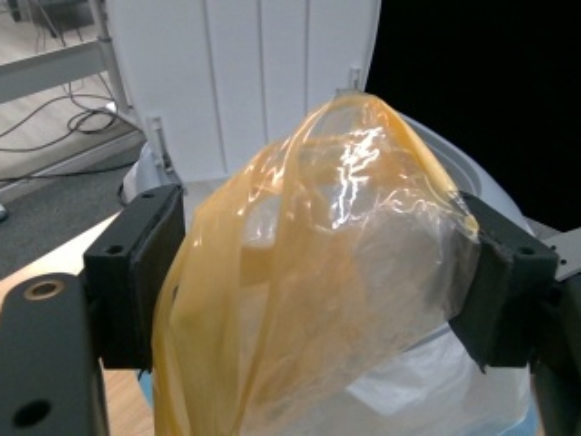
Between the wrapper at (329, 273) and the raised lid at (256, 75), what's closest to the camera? wrapper
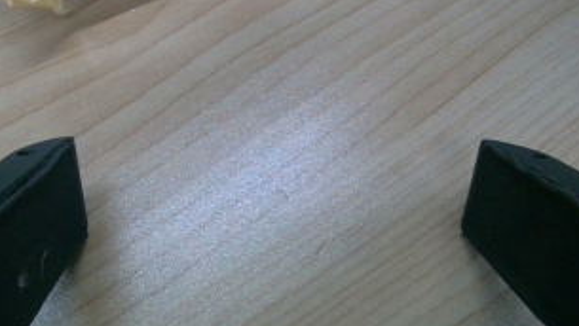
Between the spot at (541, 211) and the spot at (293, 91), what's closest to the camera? spot at (541, 211)
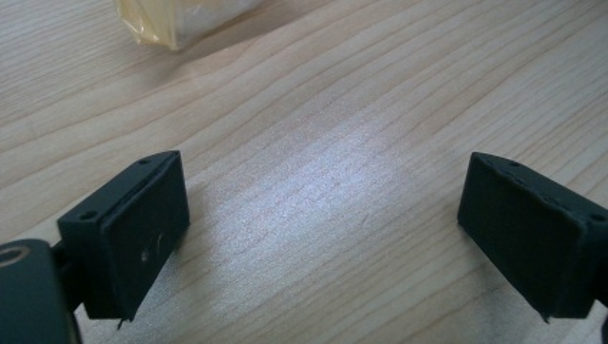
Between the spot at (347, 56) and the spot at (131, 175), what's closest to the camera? spot at (131, 175)
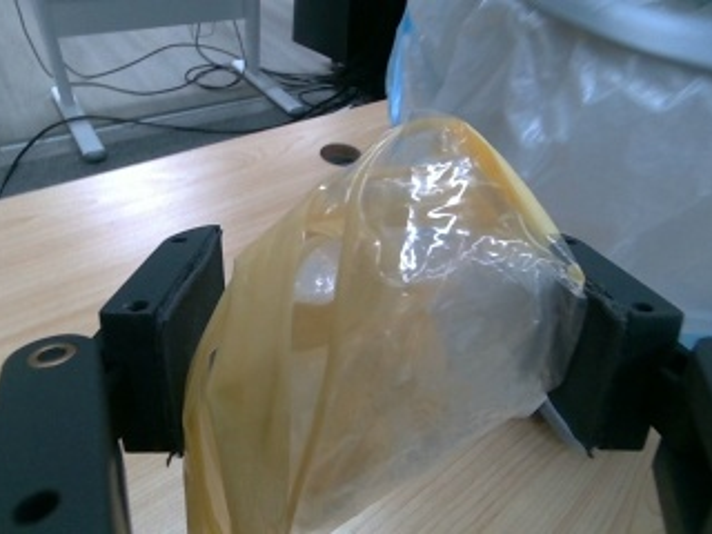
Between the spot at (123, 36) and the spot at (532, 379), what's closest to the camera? spot at (532, 379)
